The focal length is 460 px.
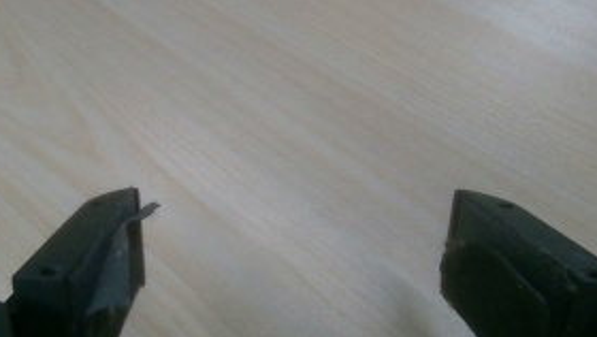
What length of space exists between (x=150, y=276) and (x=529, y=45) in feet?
0.50

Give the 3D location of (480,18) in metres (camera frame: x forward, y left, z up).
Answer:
(0.181, -0.067, 0.055)

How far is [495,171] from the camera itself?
5.84 inches

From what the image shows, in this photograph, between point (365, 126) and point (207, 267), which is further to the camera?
point (365, 126)

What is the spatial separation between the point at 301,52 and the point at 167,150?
2.40 inches

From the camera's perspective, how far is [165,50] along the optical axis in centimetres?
17.0

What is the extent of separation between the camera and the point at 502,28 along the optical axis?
0.585ft

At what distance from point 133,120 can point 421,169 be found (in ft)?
0.31

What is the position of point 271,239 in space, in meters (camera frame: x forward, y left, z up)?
(0.135, 0.008, -0.021)

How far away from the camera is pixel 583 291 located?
0.07 m

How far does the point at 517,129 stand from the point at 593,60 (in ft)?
0.14

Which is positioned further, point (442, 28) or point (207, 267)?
point (442, 28)

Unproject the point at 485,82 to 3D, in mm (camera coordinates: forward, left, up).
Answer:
(166, -63, 29)

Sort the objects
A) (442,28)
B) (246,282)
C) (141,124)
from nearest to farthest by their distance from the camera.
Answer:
(246,282), (141,124), (442,28)

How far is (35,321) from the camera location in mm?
60

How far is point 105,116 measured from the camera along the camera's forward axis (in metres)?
0.15

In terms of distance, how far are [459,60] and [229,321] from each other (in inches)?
4.67

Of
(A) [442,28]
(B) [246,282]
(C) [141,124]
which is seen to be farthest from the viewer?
(A) [442,28]

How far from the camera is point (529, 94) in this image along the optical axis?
163 millimetres

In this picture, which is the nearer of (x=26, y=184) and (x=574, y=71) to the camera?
(x=26, y=184)

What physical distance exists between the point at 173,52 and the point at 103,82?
0.091 ft

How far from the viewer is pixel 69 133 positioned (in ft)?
0.49

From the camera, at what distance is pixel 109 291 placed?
0.245 ft
